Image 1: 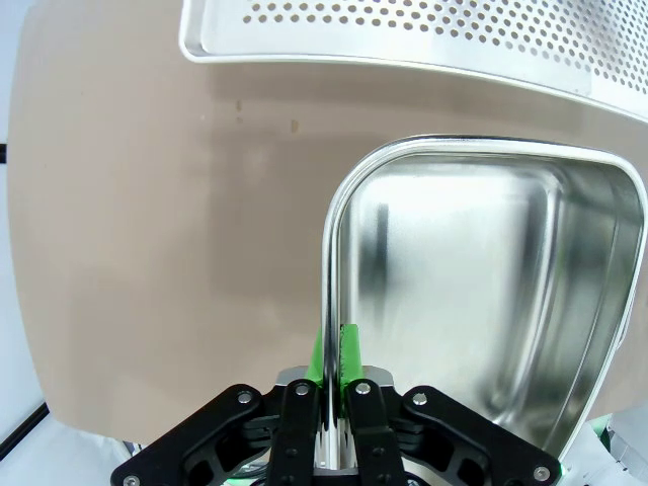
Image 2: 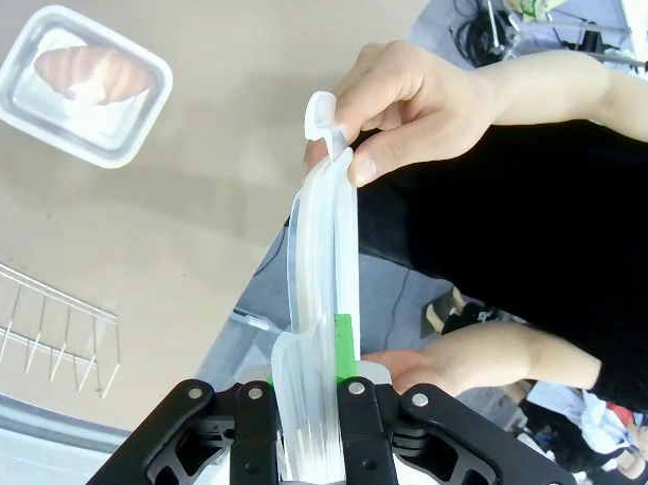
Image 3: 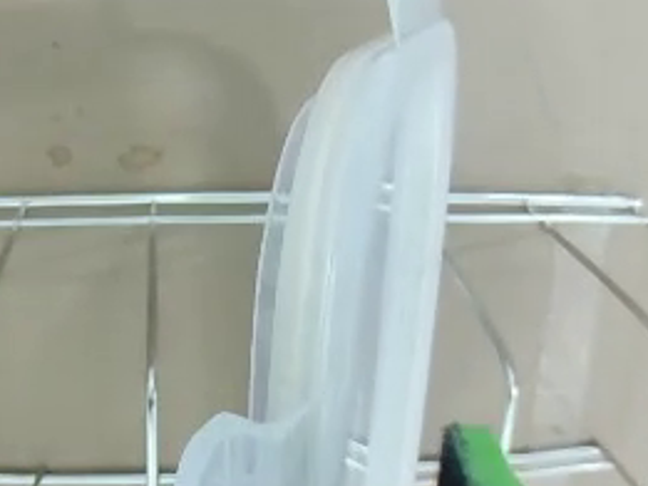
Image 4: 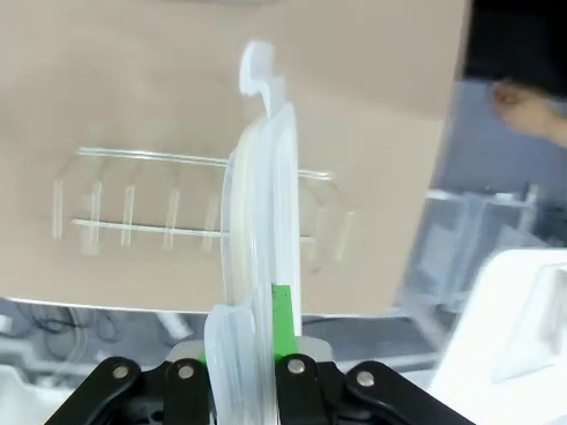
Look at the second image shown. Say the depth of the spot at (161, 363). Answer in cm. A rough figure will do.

I'd estimate 54 cm.

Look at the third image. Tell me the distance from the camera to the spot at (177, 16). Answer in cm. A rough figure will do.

Close to 24 cm.

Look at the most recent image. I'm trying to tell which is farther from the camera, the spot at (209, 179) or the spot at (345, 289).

That's the spot at (345, 289).

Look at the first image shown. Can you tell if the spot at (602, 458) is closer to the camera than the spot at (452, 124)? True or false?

false

